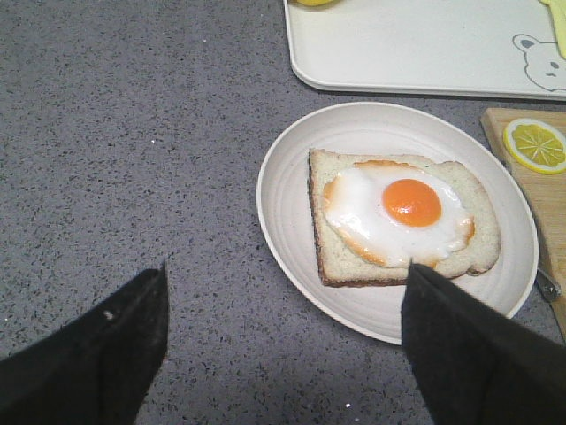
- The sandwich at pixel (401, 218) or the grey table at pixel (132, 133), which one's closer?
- the sandwich
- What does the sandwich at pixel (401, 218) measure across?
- 13.5 centimetres
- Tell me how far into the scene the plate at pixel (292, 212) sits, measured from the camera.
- 31.7 centimetres
